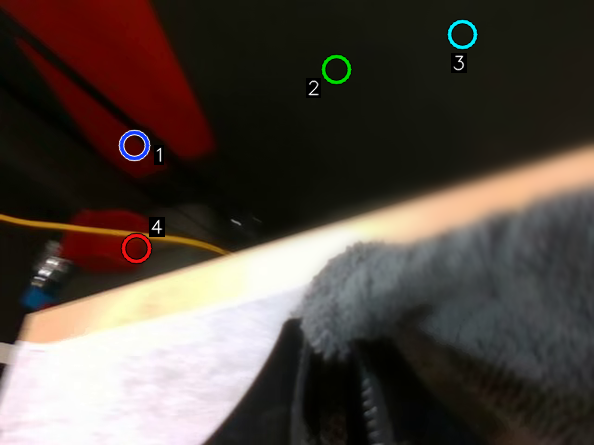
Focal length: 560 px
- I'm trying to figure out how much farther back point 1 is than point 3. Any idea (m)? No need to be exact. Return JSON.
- {"result_m": 0.35}
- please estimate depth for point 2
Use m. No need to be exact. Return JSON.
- {"result_m": 0.92}
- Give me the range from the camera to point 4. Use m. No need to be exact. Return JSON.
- {"result_m": 1.16}
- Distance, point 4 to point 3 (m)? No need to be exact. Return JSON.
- {"result_m": 0.74}
